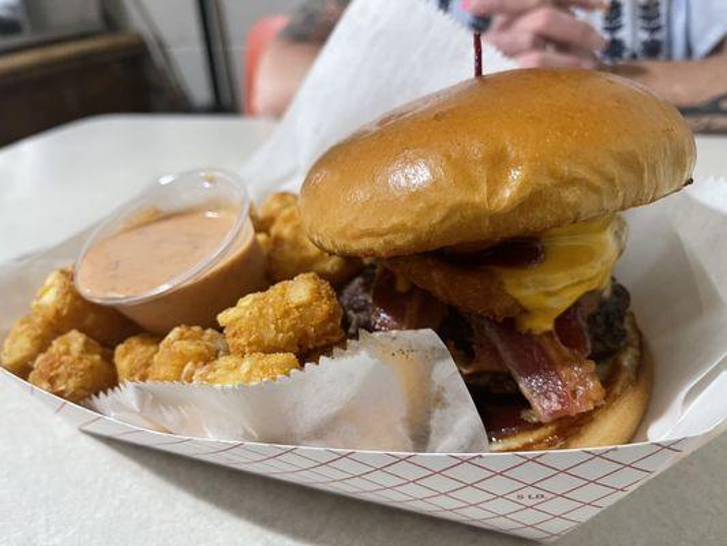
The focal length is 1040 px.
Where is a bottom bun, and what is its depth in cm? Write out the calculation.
Position in the image: (604, 417)
Endpoints: (491, 451), (652, 365)
Size in the image = √((652 - 491)² + (451 - 365)²) = 183 px
True size ≈ 5.2 cm
Depth = focal length · true size / size in the image = 1040 · 5.2 / 183 = 29.6 cm
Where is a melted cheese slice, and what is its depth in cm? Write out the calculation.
Position in the image: (565, 270)
Endpoints: (516, 317), (622, 220)
Size in the image = √((622 - 516)² + (317 - 220)²) = 144 px
True size ≈ 4.1 cm
Depth = focal length · true size / size in the image = 1040 · 4.1 / 144 = 29.6 cm
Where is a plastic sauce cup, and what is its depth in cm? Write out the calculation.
Position in the image: (195, 275)
Endpoints: (81, 294), (251, 223)
Size in the image = √((251 - 81)² + (294 - 223)²) = 184 px
True size ≈ 6.1 cm
Depth = focal length · true size / size in the image = 1040 · 6.1 / 184 = 34.5 cm
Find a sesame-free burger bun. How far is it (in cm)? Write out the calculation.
Position in the image: (497, 164)
Endpoints: (300, 205), (685, 123)
Size in the image = √((685 - 300)² + (205 - 123)²) = 394 px
True size ≈ 10.5 cm
Depth = focal length · true size / size in the image = 1040 · 10.5 / 394 = 27.7 cm
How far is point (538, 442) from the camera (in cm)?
29.0
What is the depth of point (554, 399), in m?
0.29
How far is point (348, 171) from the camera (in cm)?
29.7
